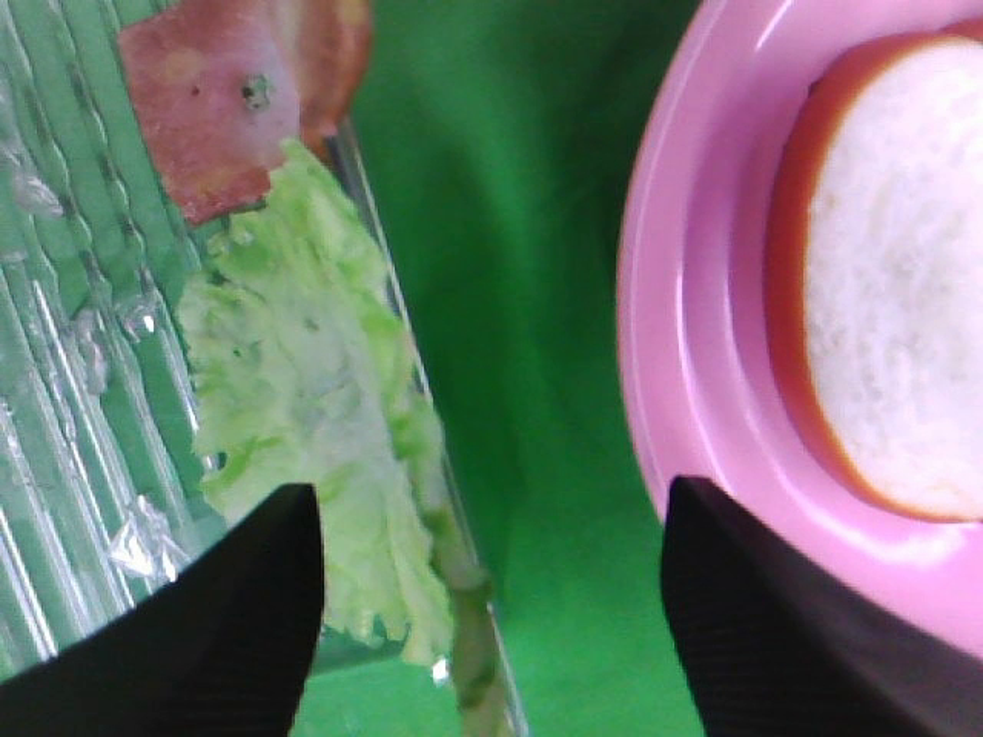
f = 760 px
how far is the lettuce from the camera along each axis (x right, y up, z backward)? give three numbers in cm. [-4.2, 0.0, -16.5]
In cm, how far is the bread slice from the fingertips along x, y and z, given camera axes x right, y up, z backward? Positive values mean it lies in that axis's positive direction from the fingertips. [7.1, 5.2, -1.9]
